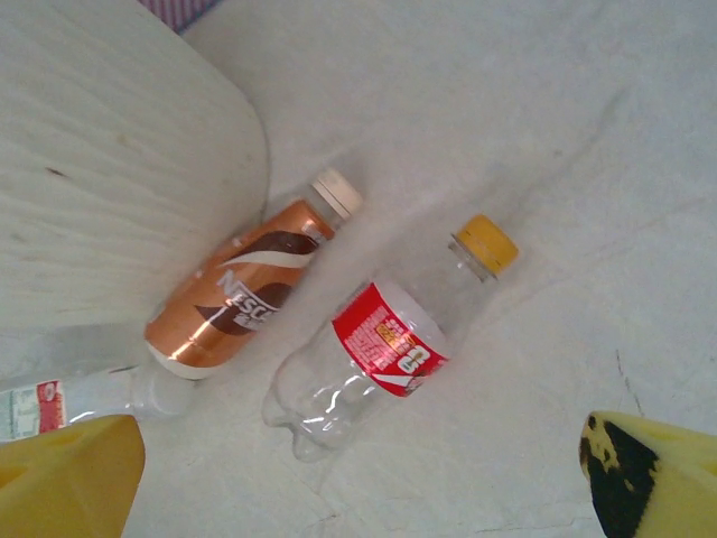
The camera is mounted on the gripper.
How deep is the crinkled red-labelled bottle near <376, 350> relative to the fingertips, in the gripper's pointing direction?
0.105 m or so.

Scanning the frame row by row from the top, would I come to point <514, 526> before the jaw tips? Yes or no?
No.

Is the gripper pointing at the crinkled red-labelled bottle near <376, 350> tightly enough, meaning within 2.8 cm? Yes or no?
no

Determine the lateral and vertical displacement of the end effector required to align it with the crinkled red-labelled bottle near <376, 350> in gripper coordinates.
The gripper should go 0.009 m to the right and 0.055 m down.

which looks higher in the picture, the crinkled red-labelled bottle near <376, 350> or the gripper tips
In the picture, the crinkled red-labelled bottle near <376, 350> appears higher than the gripper tips.

